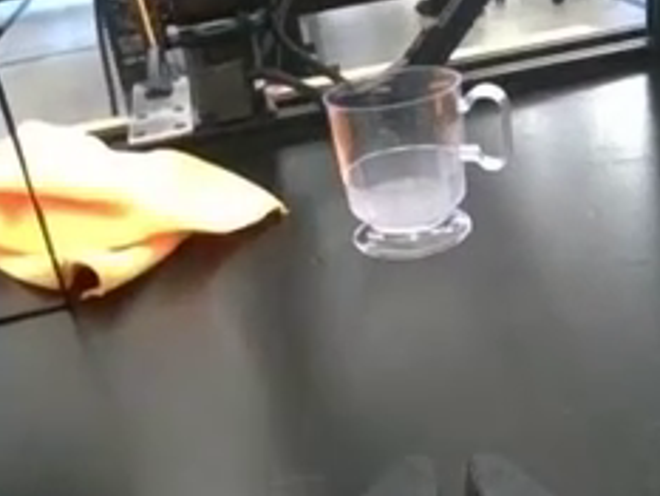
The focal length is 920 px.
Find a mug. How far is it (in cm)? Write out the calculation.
Position in the image: (406, 151)
Edges: (409, 69), (448, 249)
Size in pixels = sqrt((448 - 409)^2 + (249 - 69)^2) = 184 px
Actual size: about 10.0 cm
Distance = focal length * actual size / size in pixels = 920 * 10.0 / 184 = 50.0 cm
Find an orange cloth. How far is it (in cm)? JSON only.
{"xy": [128, 202], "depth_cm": 52.3}
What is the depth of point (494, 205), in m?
0.533
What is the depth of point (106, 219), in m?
0.523
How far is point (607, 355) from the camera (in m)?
0.384
